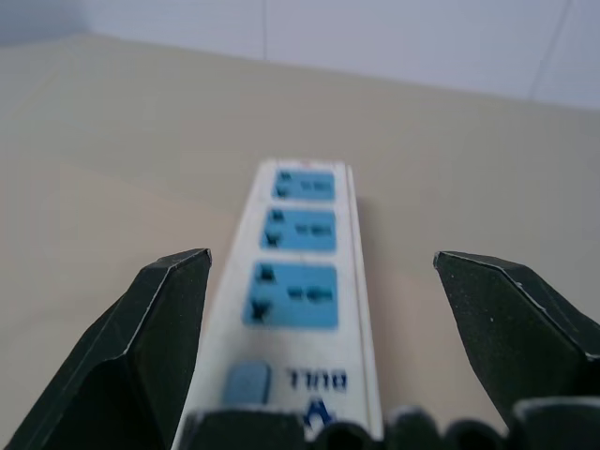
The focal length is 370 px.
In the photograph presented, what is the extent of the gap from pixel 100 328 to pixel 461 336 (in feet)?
0.26

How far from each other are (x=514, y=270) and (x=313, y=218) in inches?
4.50

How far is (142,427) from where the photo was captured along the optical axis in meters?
0.06

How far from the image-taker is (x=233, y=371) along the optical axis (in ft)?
0.37

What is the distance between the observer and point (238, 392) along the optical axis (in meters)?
0.11

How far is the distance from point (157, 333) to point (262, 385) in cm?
5.4

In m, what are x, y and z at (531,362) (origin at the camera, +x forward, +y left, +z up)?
(0.066, -0.043, -0.025)

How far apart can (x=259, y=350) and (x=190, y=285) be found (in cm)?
4.5

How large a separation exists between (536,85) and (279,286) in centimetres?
48.5

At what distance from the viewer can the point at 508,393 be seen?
72 millimetres

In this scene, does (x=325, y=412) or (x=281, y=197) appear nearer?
(x=325, y=412)

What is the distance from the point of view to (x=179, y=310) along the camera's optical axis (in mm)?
76

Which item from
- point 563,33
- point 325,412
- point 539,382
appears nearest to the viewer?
point 539,382

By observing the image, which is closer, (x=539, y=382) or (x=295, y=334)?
(x=539, y=382)

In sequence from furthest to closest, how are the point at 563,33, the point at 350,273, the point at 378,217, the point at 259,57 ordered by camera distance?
the point at 259,57 → the point at 563,33 → the point at 378,217 → the point at 350,273

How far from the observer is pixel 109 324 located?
0.06 metres

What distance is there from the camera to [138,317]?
2.48 inches

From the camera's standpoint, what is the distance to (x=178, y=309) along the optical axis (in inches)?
3.00

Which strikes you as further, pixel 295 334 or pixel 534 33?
pixel 534 33

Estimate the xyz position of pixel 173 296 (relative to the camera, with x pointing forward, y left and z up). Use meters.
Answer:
(0.073, 0.024, -0.014)

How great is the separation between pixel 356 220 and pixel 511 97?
42.6cm

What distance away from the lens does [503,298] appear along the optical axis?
73 millimetres

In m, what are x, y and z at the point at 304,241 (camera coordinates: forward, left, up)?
(0.168, -0.004, -0.008)
